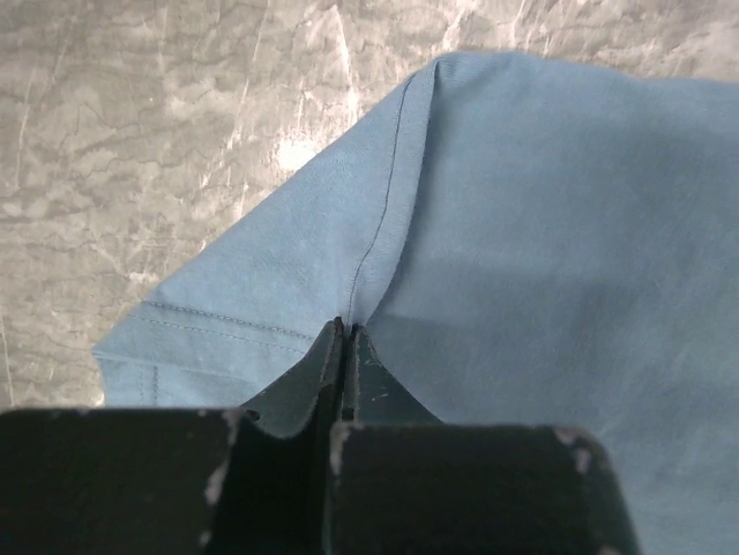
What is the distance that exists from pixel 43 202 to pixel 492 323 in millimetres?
187

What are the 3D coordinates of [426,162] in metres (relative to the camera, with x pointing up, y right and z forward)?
(0.038, 0.019, 0.145)

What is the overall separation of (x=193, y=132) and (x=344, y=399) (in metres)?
0.123

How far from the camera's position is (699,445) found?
5.68 inches

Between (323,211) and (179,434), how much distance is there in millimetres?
124

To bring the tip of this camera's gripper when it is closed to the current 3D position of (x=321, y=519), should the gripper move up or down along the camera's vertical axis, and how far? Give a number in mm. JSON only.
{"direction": "down", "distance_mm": 18}

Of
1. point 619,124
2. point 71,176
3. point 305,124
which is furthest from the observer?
point 71,176

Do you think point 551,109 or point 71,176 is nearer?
point 551,109

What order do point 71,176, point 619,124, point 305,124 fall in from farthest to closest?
point 71,176 > point 305,124 > point 619,124

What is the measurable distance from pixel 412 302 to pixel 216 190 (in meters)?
0.083

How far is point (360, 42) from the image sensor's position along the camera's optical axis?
0.145 metres

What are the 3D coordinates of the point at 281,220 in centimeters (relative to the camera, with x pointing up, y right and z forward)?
(2.1, -3.0, 15.6)

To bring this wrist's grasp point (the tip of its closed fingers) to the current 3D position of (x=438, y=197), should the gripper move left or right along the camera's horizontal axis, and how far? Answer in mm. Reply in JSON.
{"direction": "right", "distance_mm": 29}

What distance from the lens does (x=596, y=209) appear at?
0.138 metres

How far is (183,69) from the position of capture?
16.1 centimetres

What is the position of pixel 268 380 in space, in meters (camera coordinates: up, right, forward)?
(-0.038, -0.038, 0.172)

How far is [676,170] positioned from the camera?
132 millimetres

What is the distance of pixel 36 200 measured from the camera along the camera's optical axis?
0.188 m

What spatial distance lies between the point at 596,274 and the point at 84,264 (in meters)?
0.197

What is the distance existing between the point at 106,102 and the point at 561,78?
162mm

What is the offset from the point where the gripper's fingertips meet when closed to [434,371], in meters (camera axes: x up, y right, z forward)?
(-0.014, 0.029, 0.010)

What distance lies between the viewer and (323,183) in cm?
15.1

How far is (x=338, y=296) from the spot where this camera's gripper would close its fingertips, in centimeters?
1.5

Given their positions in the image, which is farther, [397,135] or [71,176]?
[71,176]

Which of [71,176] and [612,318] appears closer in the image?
[612,318]

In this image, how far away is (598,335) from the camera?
14.4 cm

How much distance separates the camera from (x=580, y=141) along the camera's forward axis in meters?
0.136
